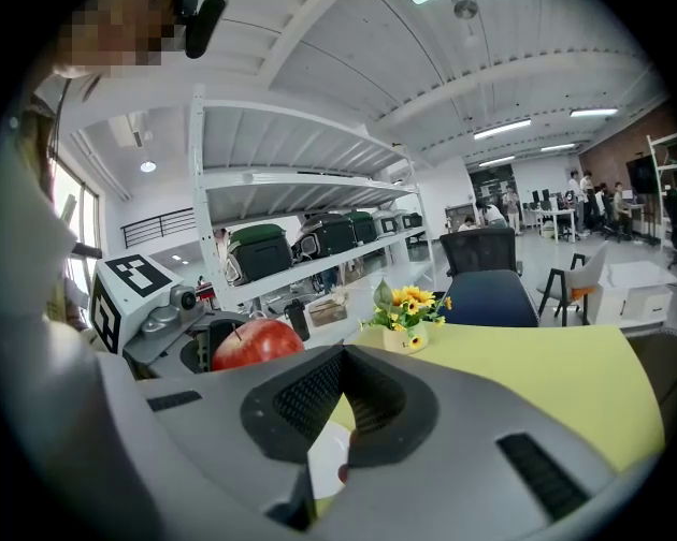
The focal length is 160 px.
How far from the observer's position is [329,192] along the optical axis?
1.057 metres

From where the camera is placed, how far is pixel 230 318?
160mm

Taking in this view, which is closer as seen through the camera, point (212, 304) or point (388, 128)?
point (388, 128)

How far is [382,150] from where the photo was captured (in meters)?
1.307

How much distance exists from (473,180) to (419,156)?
2.777m

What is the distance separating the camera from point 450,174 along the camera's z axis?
12.463 ft

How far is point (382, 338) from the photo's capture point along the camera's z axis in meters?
0.488

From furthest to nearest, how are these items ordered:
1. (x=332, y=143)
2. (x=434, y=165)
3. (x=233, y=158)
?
(x=434, y=165), (x=332, y=143), (x=233, y=158)

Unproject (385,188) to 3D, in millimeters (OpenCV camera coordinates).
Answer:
(365, -647, 1167)

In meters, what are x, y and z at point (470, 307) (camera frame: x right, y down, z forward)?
(0.516, 0.149, 0.526)

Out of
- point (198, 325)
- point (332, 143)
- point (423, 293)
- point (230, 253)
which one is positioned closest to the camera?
point (198, 325)

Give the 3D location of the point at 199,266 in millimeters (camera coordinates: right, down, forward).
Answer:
(-4742, -108, 4603)

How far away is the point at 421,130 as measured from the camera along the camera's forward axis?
2.368 meters

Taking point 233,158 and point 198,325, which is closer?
point 198,325

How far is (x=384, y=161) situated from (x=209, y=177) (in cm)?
172.1

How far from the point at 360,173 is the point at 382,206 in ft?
1.686

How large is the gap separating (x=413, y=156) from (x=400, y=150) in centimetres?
258.7

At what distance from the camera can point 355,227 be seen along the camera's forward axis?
110.5 cm

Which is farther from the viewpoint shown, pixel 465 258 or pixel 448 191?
pixel 448 191

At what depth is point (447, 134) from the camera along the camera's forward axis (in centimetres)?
249.3

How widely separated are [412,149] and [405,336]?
4433mm

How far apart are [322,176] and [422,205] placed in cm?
138.0

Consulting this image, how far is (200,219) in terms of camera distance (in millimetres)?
441
